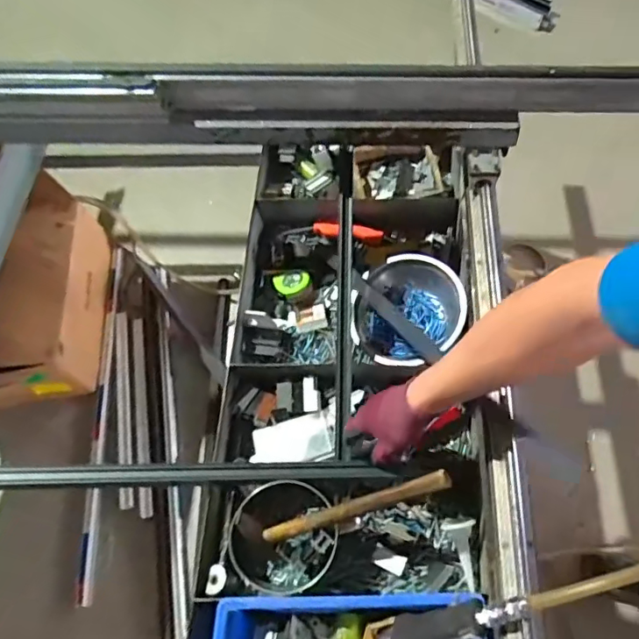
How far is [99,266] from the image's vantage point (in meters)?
1.560

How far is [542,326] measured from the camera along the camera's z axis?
17.09 inches

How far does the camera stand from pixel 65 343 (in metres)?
1.398

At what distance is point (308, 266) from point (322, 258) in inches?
1.20

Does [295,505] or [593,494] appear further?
[593,494]

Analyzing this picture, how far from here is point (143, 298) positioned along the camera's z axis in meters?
1.590

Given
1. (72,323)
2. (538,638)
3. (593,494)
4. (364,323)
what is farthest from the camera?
(72,323)

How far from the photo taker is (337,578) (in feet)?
2.517

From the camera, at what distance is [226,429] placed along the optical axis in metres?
0.875

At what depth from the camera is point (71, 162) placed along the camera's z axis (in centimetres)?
144.5

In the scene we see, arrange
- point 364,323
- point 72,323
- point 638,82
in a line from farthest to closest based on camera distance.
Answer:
point 72,323 > point 364,323 > point 638,82

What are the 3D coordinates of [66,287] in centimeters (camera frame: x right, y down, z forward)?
(-65.0, -8.5, 147.6)

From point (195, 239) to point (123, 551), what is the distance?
89.4 cm

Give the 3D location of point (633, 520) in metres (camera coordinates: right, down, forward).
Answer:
(0.768, 0.492, 1.148)

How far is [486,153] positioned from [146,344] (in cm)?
110.0

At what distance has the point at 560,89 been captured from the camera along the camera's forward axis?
0.722 meters

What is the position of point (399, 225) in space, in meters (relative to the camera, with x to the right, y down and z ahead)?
(0.165, -0.188, 1.008)

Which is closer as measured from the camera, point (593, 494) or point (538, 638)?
point (538, 638)

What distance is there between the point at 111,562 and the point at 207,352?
54.5 centimetres

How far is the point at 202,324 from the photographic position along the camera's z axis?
60.45 inches

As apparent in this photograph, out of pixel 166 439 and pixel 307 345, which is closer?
pixel 307 345

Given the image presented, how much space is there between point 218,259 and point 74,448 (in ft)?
2.112

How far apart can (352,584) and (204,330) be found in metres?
0.922
